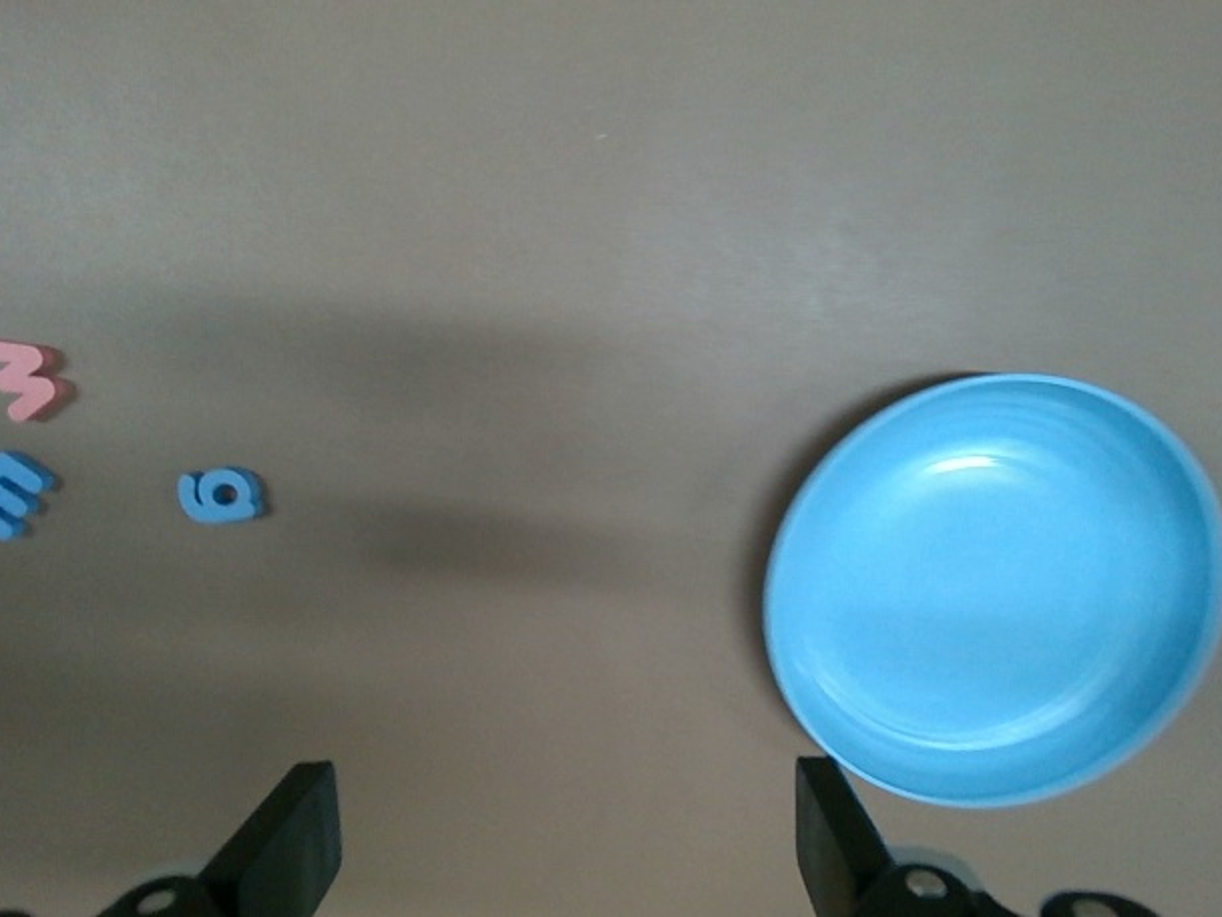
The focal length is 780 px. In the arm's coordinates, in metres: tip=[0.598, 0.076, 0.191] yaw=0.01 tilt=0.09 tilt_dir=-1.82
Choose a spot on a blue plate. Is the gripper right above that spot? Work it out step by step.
Blue plate: at (1001, 572)
Where the gripper would land: (600, 531)
Gap right in the picture ≈ 0.183 m
Gap up in the picture ≈ -0.019 m
Picture right, in the arm's axes = (cos(yaw), sin(yaw)) = (cos(0.01), sin(0.01)) = (1.000, 0.010)
Picture up, in the arm's axes = (-sin(yaw), cos(yaw)) = (-0.010, 1.000)
Move = gap right · picture right + gap up · picture up = 0.183 · (1.000, 0.010) + (-0.019) · (-0.010, 1.000) = (0.183, -0.017) m
New position = tip + move = (0.598, 0.076) + (0.183, -0.017) = (0.781, 0.059) m
Length of the move = √(0.183² + (-0.017)²) = 0.184 m
Lined up (within 0.02 m)? 0.184 ≥ 0.02, so no
